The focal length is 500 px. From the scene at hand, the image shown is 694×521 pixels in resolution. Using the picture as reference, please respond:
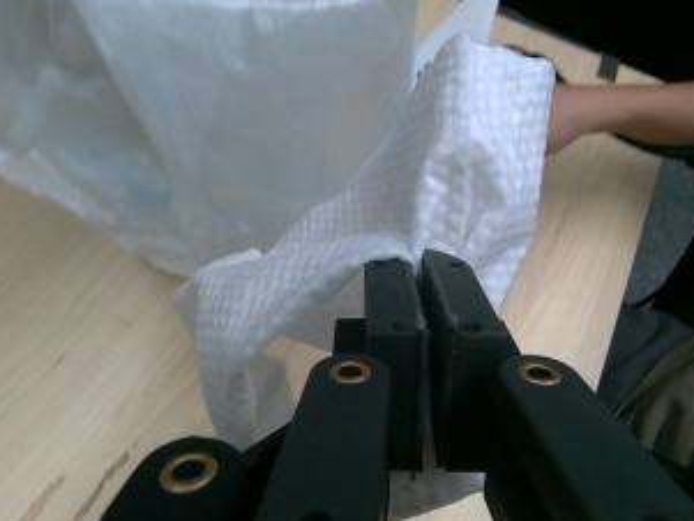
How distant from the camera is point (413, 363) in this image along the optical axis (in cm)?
7.9

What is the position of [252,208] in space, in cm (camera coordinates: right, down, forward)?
(-4.3, -2.4, 23.4)

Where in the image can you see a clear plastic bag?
(227, 95)

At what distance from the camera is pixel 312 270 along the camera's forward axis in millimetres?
133

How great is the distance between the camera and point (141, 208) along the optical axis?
0.249m

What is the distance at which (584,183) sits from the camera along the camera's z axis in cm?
47.0

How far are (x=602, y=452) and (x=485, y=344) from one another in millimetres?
25

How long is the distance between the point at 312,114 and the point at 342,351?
0.463ft

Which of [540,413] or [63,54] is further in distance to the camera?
[63,54]

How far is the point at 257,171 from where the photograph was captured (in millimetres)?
219

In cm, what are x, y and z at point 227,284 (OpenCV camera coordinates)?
(-3.5, 0.7, 14.8)

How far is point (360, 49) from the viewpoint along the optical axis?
198 mm

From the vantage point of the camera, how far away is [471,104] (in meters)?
0.127

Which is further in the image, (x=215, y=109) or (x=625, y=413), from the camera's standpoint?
(x=625, y=413)

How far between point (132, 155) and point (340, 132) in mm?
100

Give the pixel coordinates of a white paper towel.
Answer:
[434, 164]

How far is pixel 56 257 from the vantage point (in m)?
0.391

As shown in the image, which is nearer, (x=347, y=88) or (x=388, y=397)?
(x=388, y=397)

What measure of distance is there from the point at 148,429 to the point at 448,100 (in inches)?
11.73
